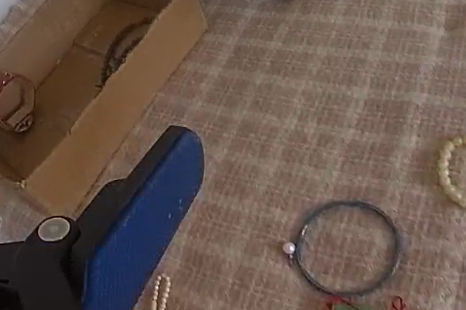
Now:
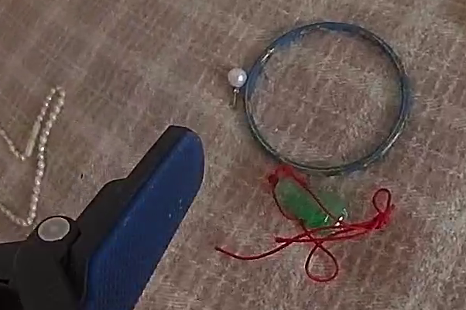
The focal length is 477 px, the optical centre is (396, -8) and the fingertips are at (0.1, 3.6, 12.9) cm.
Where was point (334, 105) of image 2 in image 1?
[355, 253]
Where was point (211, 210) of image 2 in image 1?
out of view
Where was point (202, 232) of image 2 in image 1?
out of view
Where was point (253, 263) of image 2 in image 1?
out of view
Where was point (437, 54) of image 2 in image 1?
[412, 208]
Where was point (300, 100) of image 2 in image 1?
[333, 254]
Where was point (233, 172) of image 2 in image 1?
[302, 306]
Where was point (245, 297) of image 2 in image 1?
out of view
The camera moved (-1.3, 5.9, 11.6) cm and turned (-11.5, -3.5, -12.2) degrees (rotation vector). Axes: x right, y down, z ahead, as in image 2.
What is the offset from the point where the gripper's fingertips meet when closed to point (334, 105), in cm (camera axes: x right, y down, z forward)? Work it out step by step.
Same point in image 1: (355, 253)
Lens distortion: too large to triangulate
Depth by eye ≈ 19.4 cm
Right of the camera = (x - centre x) × depth / focal length = (334 - 396) × 19.4 / 477 = -2.5 cm
Down from the camera = (y - centre y) × depth / focal length = (105 - (-8)) × 19.4 / 477 = 4.6 cm
Offset = (right, down, depth) - fingertips = (-2.5, 4.6, 19.4) - (0.1, 3.6, 12.9) = (-2.6, 1.0, 6.5) cm
Between the fingers? no
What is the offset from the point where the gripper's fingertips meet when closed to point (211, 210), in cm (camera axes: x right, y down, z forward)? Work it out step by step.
Same point in image 1: out of view, so can't triangulate
Depth by eye ≈ 16.4 cm
Right of the camera ≈ -7.3 cm
Down from the camera ≈ 8.6 cm
Offset = (right, down, depth) - fingertips = (-7.3, 8.6, 16.4) - (0.1, 3.6, 12.9) = (-7.4, 5.0, 3.5) cm
Between the fingers? no
